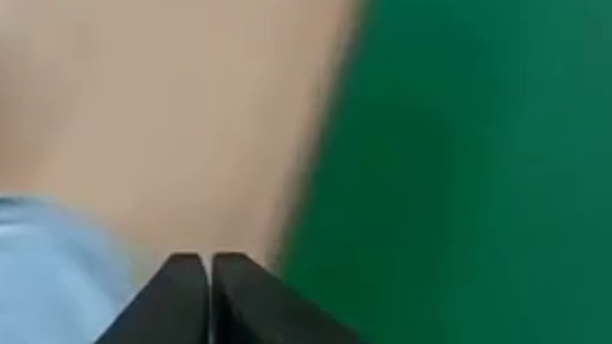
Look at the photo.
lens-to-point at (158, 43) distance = 19 centimeters
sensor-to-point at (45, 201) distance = 18 centimeters
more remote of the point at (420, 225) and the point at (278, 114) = The point at (420, 225)
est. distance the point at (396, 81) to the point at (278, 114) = 16 centimeters
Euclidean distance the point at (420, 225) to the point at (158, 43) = 15 centimeters
